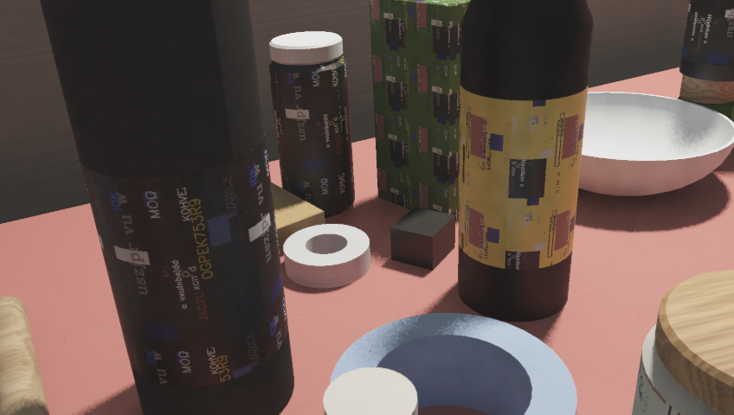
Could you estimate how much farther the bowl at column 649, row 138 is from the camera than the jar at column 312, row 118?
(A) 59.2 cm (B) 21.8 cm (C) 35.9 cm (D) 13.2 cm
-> D
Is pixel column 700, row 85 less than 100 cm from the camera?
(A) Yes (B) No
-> A
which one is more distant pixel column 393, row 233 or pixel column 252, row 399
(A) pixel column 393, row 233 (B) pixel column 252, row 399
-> A
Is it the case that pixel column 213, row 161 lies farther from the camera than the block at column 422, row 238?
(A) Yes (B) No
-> B
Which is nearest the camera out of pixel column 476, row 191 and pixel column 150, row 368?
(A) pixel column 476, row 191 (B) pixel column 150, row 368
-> B
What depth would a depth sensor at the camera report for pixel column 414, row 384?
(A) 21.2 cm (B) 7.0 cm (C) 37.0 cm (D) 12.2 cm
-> C
